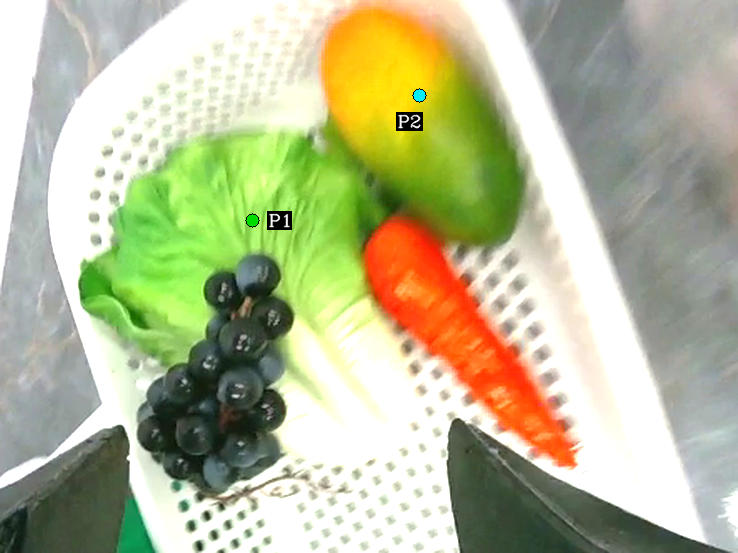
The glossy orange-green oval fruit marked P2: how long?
Around 0.113 m, longest side.
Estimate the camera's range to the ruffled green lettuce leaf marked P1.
Roughly 0.279 m from the viewpoint.
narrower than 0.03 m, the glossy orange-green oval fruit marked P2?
nope
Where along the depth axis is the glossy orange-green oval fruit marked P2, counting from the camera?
Estimated at 0.265 m.
